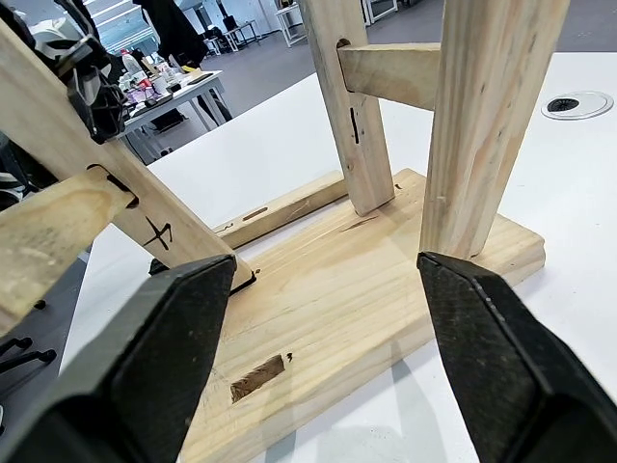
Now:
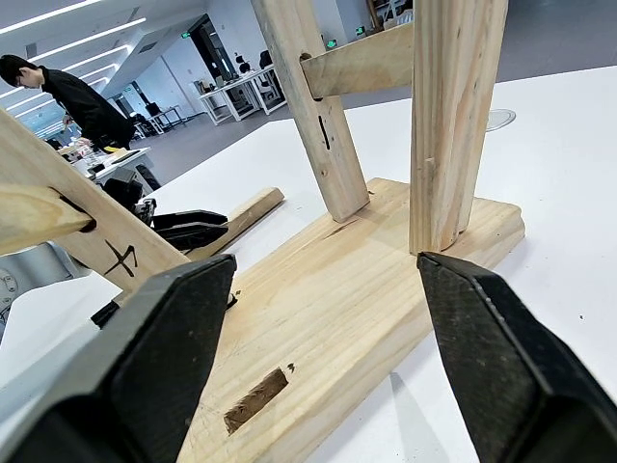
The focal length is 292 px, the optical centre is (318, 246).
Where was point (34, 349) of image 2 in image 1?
[119, 260]
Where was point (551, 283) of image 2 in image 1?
[560, 318]
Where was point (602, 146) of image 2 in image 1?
out of view
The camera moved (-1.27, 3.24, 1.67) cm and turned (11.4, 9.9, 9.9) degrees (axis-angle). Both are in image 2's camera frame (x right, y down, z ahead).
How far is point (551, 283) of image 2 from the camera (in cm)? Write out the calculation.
Same point in image 1: (560, 318)
Lens distortion: small
With the camera's turn undone = (560, 318) rotated by (-11.4, -9.9, -9.9) degrees = (507, 333)
Parallax in y = 333 - 283 = 50 px
Pixels from centre = 333 - 246 = 87 px
Depth = (focal length × move down - pixels from centre × move ahead) / parallax = (292 × 3.24 - 87 × 1.67) / 50 = (946.08 - 145.29) / 50 = 800.79 / 50 = 16.0 cm
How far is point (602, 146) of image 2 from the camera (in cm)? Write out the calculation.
Same point in image 1: out of view, so can't triangulate
Depth by eye ≈ 21.9 cm
